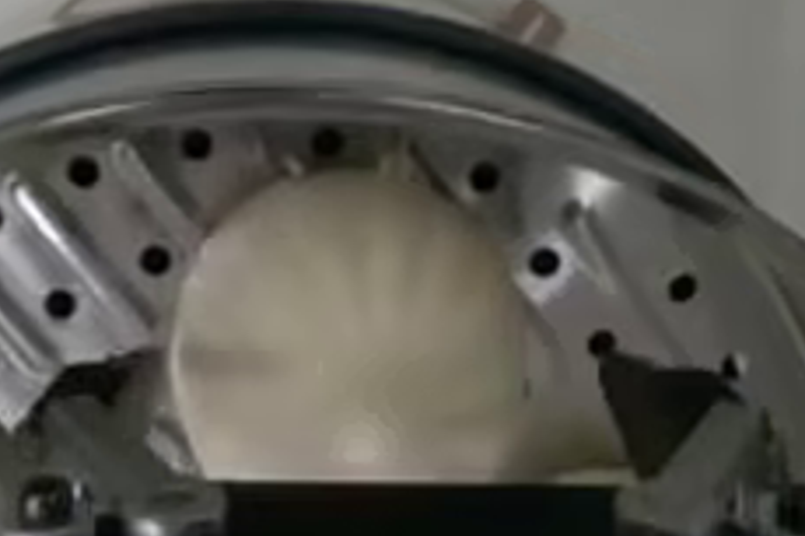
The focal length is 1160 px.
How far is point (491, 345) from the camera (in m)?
0.24
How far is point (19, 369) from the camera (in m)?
0.26
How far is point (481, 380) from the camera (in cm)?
23.5
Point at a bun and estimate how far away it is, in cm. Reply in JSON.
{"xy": [351, 331], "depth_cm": 21.9}
